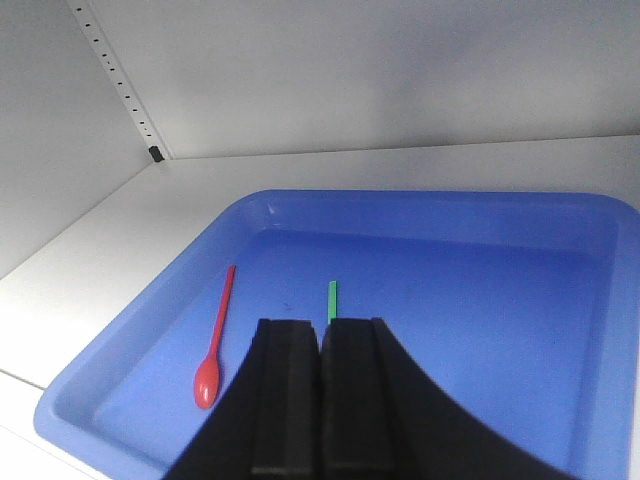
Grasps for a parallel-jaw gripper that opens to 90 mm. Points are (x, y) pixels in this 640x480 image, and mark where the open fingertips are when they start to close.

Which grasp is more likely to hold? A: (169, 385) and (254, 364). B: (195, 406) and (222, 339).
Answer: A

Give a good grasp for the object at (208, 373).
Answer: [[171, 386], [247, 355]]

